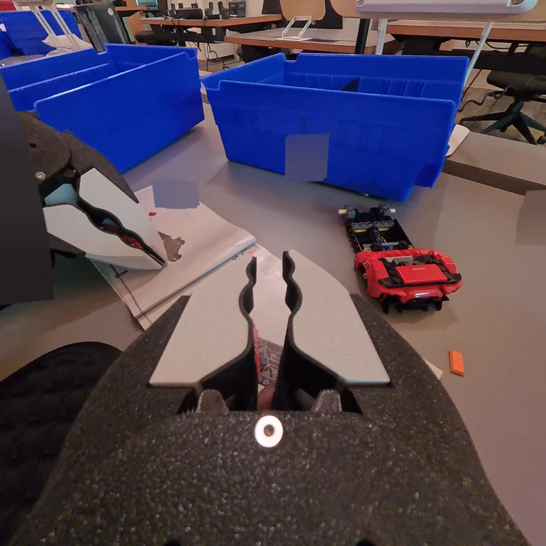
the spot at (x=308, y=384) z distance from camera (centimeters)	7
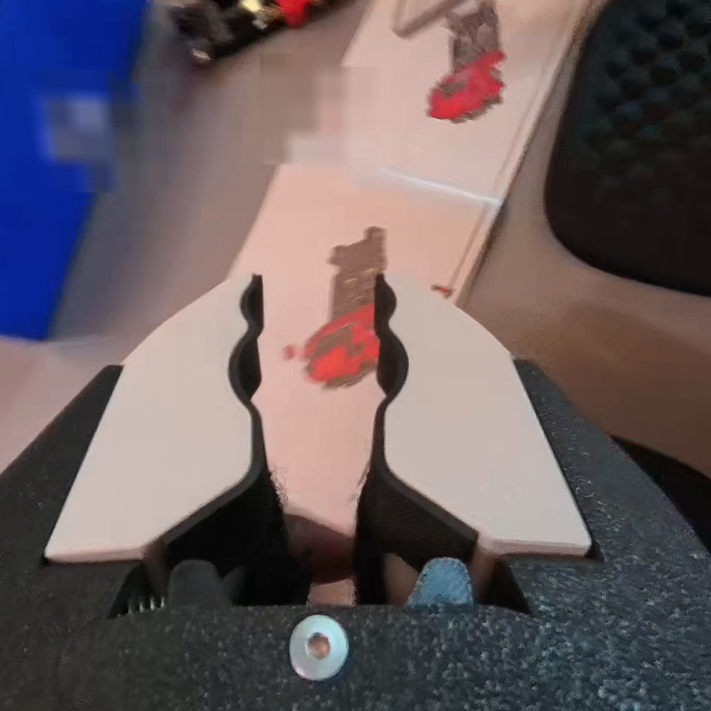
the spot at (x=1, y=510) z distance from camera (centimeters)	7
